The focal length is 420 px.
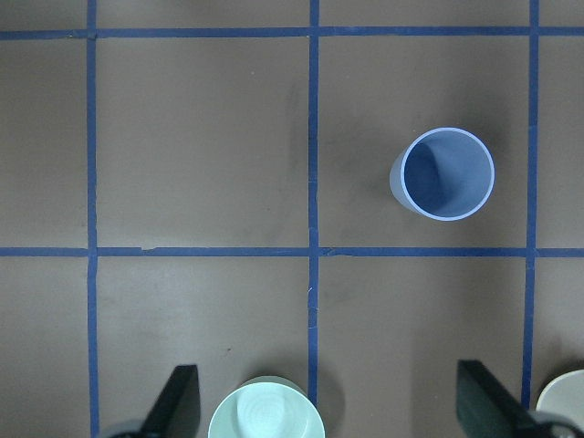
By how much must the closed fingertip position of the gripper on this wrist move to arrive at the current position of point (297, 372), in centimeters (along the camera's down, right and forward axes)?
(11.3, -0.7, 31.2)

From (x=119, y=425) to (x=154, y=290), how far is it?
160 mm

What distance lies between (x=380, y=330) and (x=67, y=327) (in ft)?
1.148

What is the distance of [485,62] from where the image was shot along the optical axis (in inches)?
17.84

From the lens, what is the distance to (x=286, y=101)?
0.459 metres

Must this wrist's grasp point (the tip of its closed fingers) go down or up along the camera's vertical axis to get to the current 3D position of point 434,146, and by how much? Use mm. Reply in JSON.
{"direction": "up", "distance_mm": 130}

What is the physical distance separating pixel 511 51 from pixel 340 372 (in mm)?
394

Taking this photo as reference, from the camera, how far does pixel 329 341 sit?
18.51 inches

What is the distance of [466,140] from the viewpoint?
36.4cm

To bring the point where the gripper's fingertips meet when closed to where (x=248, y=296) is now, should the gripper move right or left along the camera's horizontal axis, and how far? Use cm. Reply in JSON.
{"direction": "left", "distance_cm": 6.2}

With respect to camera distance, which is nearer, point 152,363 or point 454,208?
point 454,208

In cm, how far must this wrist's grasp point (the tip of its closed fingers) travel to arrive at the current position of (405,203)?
26.2

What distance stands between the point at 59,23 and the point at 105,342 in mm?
354

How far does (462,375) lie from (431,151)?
33.2 cm

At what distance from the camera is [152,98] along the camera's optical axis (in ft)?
1.512

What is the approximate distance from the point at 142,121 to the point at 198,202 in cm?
10.6

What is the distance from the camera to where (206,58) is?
0.458m

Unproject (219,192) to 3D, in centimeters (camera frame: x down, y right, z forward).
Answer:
(-3.0, -8.1, 46.4)

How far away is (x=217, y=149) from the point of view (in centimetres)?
46.2

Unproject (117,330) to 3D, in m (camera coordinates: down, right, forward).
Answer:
(0.125, -0.197, 0.473)

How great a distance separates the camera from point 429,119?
457mm

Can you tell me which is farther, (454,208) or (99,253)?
(99,253)

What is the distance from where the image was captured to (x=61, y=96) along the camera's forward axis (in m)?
0.462

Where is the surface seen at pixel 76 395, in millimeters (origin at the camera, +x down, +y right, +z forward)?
(200, -246, 478)
